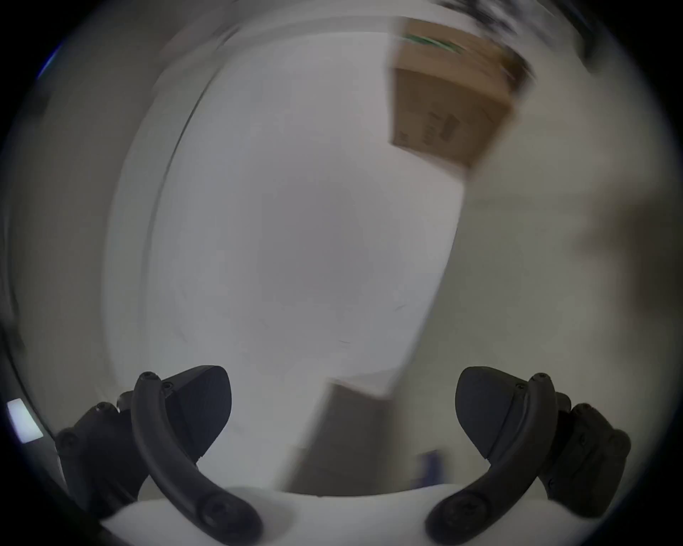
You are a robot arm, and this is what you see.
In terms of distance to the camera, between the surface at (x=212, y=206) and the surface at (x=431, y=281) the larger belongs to the surface at (x=212, y=206).
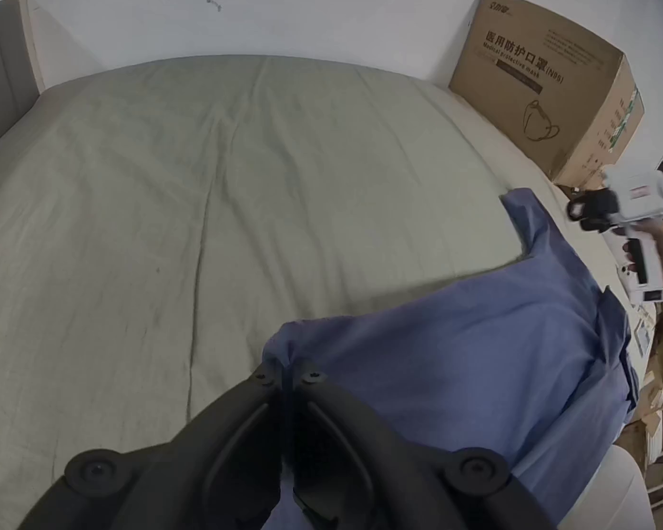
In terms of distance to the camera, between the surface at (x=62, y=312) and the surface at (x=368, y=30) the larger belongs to the surface at (x=368, y=30).
